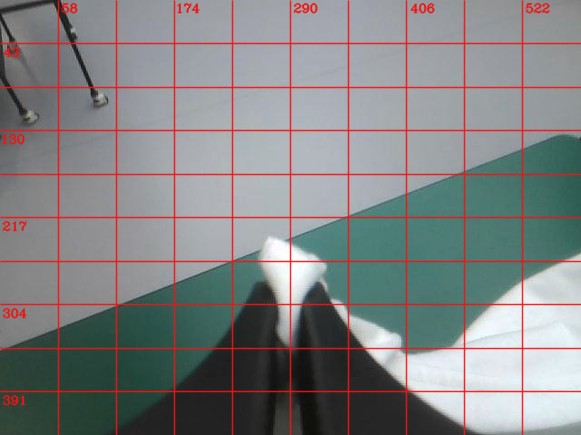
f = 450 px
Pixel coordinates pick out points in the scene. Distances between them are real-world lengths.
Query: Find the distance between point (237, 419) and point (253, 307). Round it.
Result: Roughly 4 cm.
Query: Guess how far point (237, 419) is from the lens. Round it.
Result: Roughly 6 cm.
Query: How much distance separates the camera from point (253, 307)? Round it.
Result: Roughly 10 cm.
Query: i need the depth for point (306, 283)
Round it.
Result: Roughly 11 cm.
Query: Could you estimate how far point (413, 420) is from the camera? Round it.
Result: Roughly 6 cm.
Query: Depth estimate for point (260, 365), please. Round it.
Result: Roughly 8 cm.
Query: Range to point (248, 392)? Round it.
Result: Roughly 7 cm.
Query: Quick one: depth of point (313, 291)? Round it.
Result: Roughly 11 cm.
